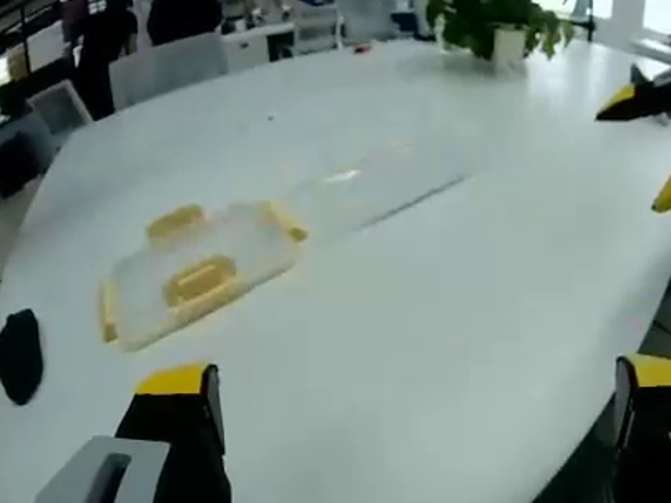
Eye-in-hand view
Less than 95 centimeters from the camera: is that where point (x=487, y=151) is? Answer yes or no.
yes
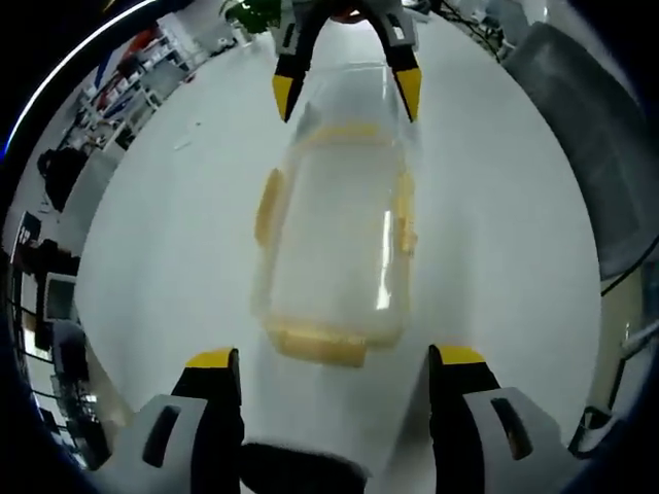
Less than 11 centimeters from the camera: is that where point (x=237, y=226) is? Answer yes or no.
no
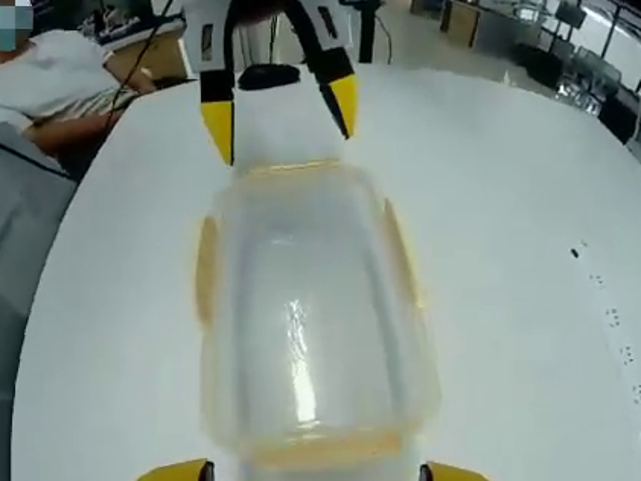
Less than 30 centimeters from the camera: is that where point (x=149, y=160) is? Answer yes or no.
no
